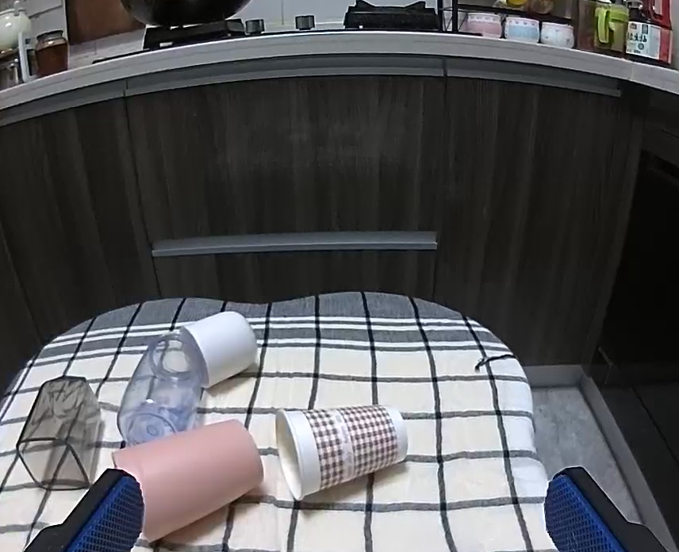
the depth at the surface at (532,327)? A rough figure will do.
103 centimeters.

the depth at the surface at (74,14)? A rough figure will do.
118 centimeters.

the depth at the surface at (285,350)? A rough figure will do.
53 centimeters.

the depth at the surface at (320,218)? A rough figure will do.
93 centimeters.

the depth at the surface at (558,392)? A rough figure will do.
112 centimeters.

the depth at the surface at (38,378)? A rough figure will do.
49 centimeters.

